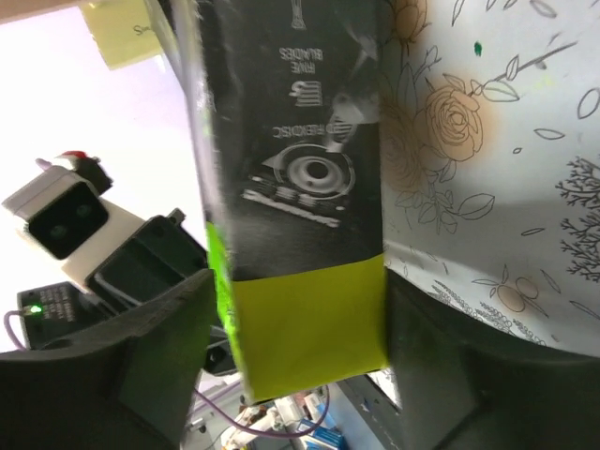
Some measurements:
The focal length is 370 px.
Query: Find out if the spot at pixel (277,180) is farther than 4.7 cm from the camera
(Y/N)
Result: Y
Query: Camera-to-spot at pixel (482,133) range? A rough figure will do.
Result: 11 cm
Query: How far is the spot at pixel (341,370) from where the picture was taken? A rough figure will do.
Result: 13 cm
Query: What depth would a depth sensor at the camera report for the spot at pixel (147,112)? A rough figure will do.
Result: 81 cm
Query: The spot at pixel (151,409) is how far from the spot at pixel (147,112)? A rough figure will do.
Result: 85 cm
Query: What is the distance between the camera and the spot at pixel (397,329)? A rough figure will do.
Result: 12 cm
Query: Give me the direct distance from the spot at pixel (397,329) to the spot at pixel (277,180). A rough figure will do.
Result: 6 cm
